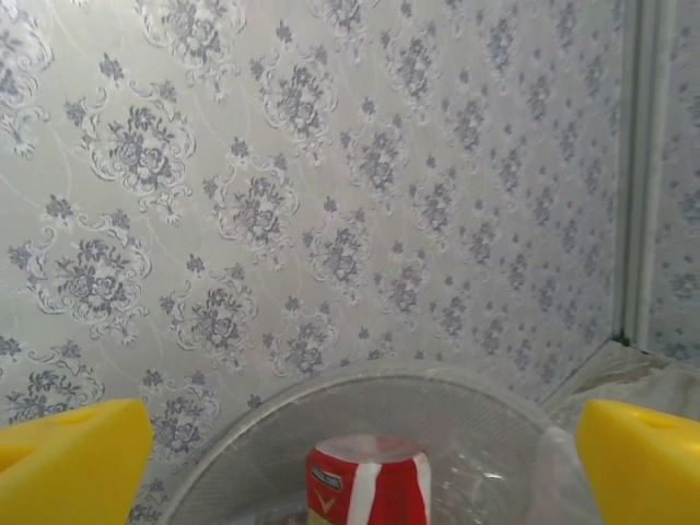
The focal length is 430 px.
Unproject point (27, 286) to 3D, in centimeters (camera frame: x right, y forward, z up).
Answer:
(-19.1, 24.8, -1.3)

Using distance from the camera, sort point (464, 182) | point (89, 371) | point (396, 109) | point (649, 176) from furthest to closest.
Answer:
point (649, 176)
point (464, 182)
point (396, 109)
point (89, 371)

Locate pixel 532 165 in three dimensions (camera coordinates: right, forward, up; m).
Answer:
(0.205, 0.496, 0.113)

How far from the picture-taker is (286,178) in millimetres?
325

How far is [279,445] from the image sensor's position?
0.34 meters

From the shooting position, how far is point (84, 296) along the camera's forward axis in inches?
10.47

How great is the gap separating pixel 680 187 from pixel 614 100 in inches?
6.20

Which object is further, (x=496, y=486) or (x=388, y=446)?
(x=496, y=486)

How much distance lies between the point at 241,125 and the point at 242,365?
0.600 feet

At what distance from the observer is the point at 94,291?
269 mm

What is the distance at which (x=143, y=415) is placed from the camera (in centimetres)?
9.4

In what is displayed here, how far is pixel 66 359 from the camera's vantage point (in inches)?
10.55

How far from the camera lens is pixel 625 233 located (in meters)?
0.65

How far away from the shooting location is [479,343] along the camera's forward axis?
1.702ft

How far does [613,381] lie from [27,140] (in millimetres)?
733

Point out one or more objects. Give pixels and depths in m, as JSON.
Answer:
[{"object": "red-labelled bottle", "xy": [366, 482], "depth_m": 0.236}]

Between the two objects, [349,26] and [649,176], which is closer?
[349,26]

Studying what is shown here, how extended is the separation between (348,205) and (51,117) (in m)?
0.21
